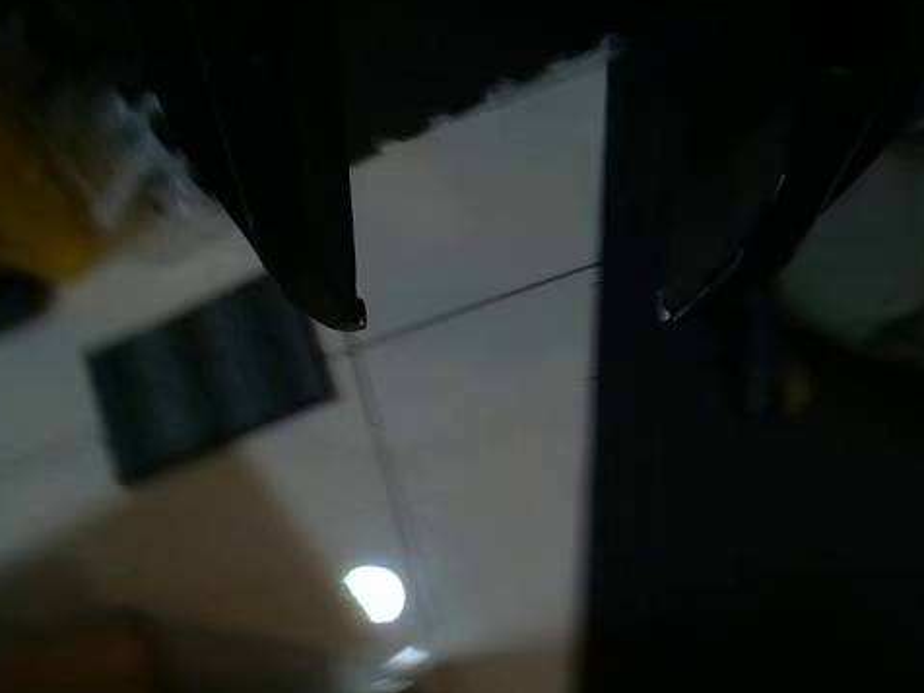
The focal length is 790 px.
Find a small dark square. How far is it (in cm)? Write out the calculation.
Location: (230, 391)
Edge pixels: (178, 316), (232, 439)
Span in pixels = √((232 - 178)² + (439 - 316)²) = 134 px
Physical span ≈ 15.2 cm
Depth = focal length · physical span / span in pixels = 790 · 15.2 / 134 = 89.6 cm
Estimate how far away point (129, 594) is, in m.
0.866
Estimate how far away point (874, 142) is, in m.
0.072
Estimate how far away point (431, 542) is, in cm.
89.5
